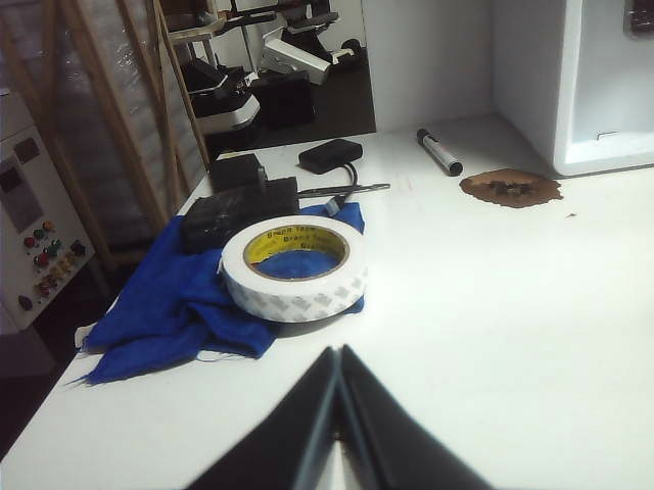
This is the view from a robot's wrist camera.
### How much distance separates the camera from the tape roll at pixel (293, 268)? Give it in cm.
35.3

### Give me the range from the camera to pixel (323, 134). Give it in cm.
280.1

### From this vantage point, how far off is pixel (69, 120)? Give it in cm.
176.5

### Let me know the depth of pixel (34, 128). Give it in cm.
161.6

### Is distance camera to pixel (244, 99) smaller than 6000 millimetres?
yes

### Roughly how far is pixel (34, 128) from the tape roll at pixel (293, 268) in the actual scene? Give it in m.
1.676

